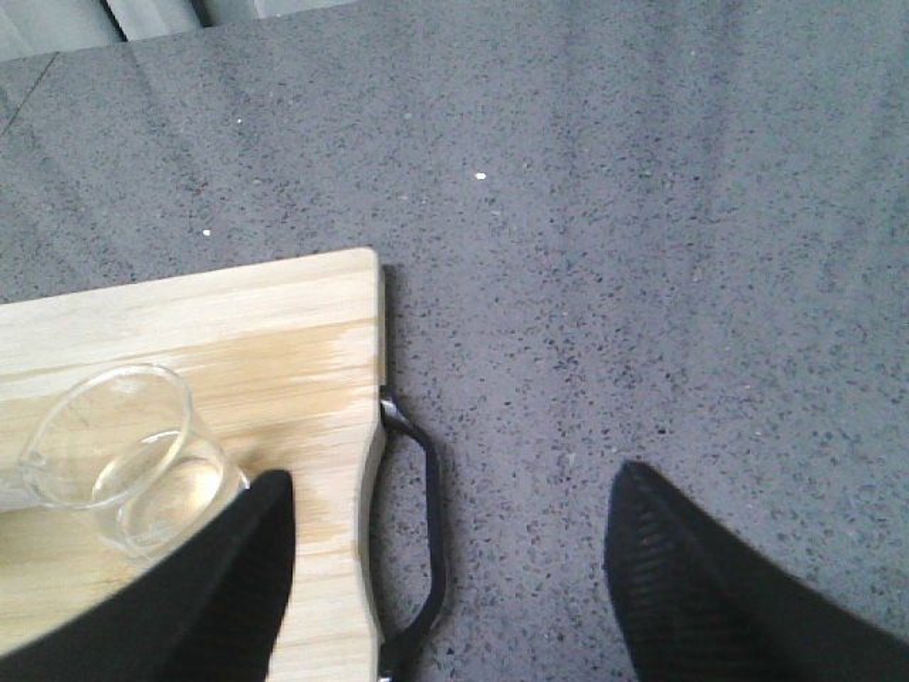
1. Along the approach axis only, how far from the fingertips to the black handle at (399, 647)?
2.6 inches
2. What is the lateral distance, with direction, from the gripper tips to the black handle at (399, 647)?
0.7 inches left
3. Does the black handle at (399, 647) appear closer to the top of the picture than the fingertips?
no
